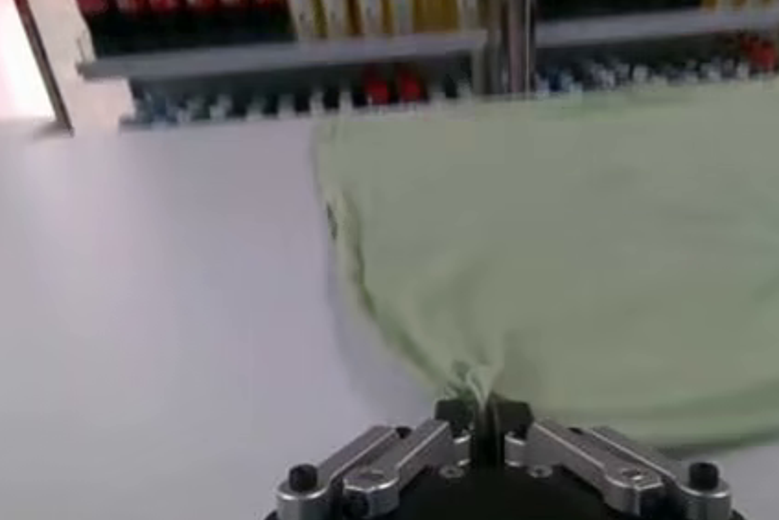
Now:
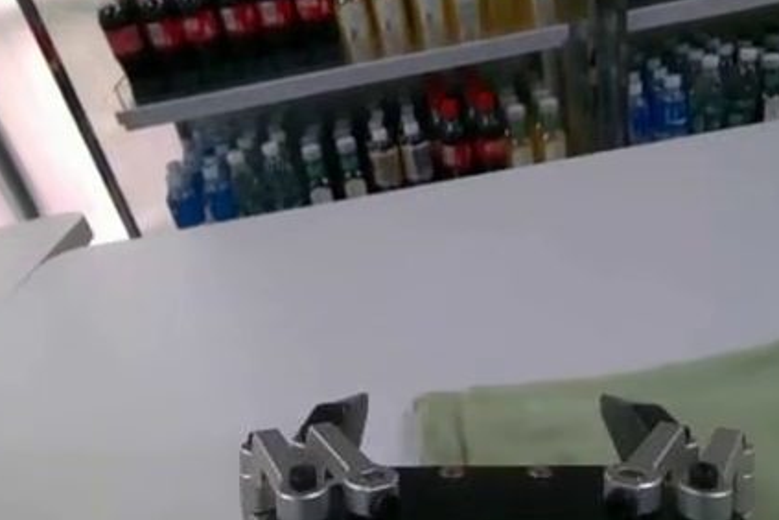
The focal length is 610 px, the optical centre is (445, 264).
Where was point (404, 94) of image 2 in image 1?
[345, 83]
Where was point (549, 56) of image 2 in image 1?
[478, 62]
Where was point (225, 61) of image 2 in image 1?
[183, 29]
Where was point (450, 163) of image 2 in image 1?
hidden
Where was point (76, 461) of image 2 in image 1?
[61, 234]
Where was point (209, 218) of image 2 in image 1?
hidden
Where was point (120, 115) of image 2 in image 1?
[80, 66]
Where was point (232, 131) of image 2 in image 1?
[183, 94]
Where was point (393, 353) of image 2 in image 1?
[280, 194]
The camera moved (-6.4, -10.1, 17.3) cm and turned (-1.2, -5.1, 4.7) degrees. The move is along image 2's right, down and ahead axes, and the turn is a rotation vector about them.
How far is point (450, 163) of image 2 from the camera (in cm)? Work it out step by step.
Match in image 1: hidden, so can't triangulate
Depth ≈ 129.4 cm
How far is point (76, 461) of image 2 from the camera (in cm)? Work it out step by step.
Match in image 1: (61, 234)
Lens distortion: small
With the camera's turn undone = (61, 234) rotated by (1.2, 5.1, -4.7) degrees = (131, 251)
Parallax in y = 251 - 461 = -210 px
Pixels from centre = 251 - 264 = -13 px
Depth = (focal length * move down - pixels from centre * move ahead) / parallax = (610 * (-10.1) - (-13) * 17.3) / (-210) = (-6161 - (-224.9)) / (-210) = -5936.1 / (-210) = 28.3 cm
